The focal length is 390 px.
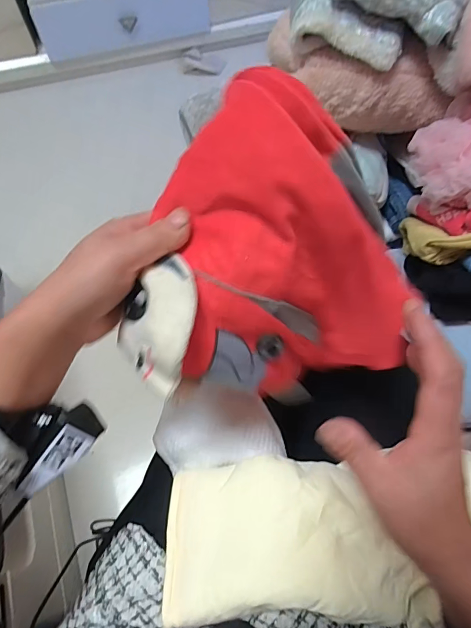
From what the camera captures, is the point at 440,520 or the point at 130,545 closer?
the point at 440,520

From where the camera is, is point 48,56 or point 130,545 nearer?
point 130,545

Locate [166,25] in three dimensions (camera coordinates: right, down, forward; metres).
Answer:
(-0.248, -1.038, 1.390)

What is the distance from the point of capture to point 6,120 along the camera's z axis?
54.51 inches

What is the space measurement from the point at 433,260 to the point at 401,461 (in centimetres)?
28.9

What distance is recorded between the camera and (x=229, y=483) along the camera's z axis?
35.6 centimetres

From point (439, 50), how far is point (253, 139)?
35.5 cm

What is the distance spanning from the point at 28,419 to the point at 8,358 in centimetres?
4.8

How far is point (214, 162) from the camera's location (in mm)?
241

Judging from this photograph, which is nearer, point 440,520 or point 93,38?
point 440,520

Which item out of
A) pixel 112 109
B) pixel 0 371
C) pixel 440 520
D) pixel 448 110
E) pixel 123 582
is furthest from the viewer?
pixel 112 109

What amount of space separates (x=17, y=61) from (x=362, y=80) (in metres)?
1.41

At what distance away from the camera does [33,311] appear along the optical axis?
238mm

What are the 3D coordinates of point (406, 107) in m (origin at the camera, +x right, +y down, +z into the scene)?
(0.212, -0.256, 0.477)

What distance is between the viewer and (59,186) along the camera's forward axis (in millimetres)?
1644

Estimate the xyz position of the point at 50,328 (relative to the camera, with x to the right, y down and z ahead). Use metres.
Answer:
(-0.115, 0.009, 0.240)

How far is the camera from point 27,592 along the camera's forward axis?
543 millimetres

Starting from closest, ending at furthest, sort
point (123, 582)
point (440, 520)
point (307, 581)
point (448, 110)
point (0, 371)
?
1. point (440, 520)
2. point (0, 371)
3. point (307, 581)
4. point (123, 582)
5. point (448, 110)

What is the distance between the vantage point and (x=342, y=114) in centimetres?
48.1

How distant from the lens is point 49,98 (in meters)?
1.44

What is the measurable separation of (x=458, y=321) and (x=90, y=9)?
1510 mm

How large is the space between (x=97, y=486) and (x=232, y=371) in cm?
63.9

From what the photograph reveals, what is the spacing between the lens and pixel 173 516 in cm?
35.3
